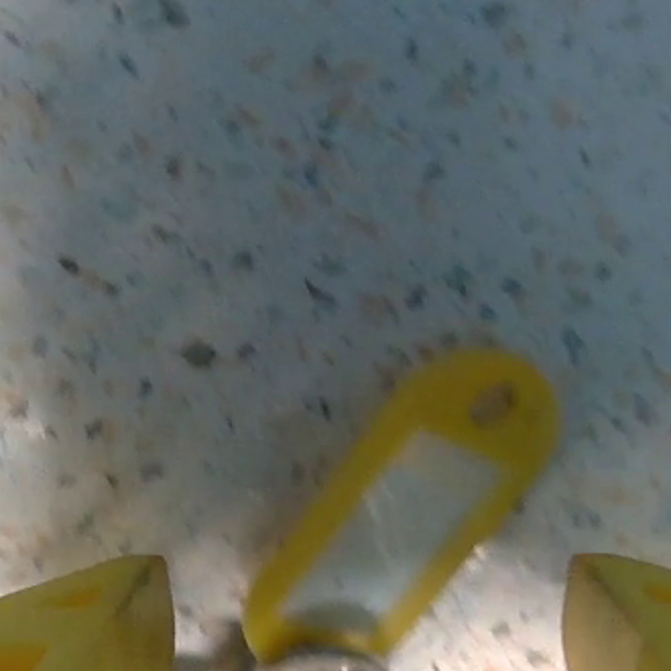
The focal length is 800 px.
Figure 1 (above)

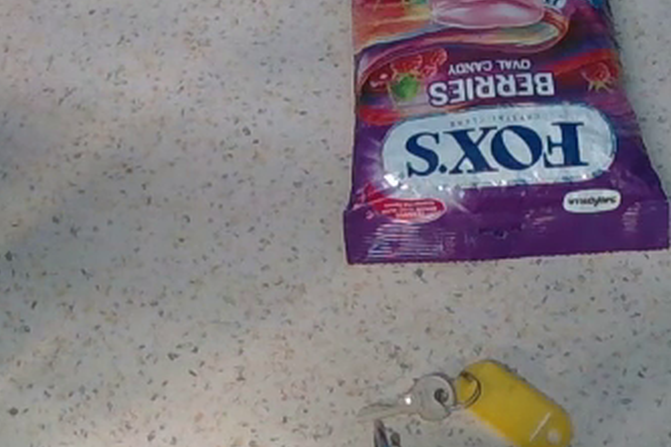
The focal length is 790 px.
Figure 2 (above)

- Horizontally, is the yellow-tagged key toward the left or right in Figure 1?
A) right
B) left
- A
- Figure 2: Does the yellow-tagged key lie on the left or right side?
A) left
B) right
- B
